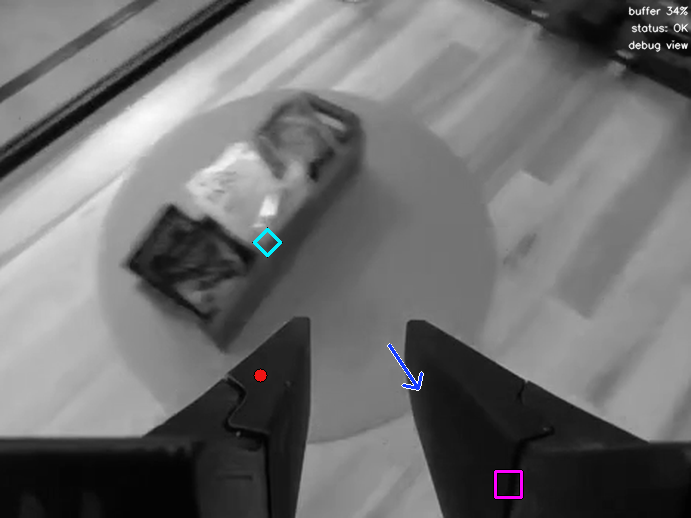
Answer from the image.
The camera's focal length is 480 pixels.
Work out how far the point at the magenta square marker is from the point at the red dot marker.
3.8 cm
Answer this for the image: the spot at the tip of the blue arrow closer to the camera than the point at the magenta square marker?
no
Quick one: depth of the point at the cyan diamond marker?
40.8 cm
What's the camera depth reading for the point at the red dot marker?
7.4 cm
